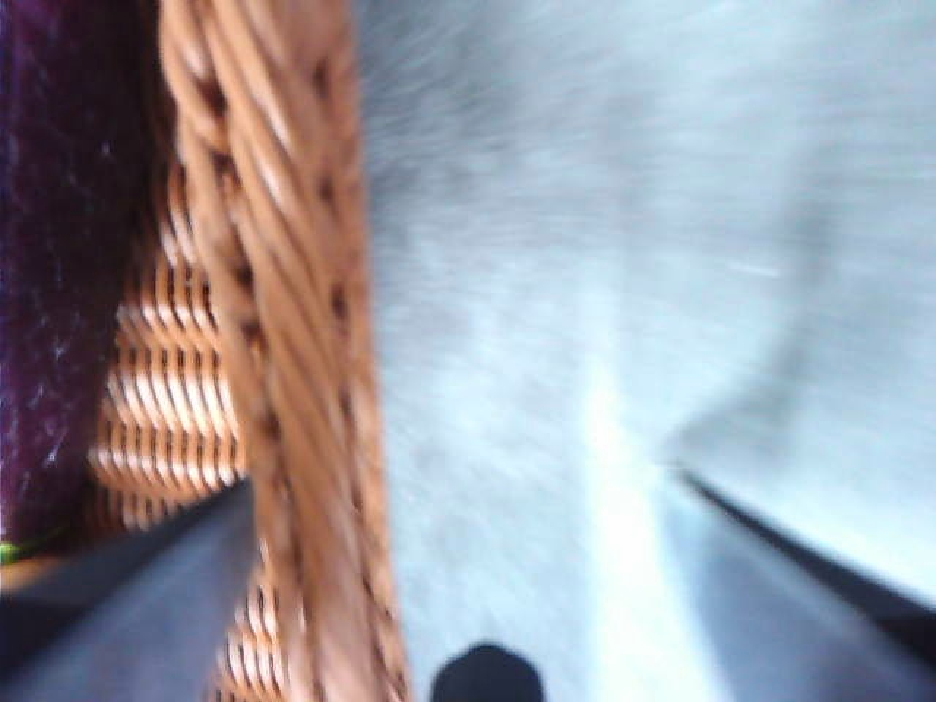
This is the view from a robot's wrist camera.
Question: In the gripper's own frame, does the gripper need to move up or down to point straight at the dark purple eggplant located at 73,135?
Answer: Up

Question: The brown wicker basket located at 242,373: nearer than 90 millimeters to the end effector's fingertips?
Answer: Yes

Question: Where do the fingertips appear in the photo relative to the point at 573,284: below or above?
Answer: Below

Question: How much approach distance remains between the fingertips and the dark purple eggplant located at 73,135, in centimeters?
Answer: 3 centimeters

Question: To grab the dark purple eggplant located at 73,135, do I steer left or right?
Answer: Left

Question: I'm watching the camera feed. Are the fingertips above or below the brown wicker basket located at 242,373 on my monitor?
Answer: Below

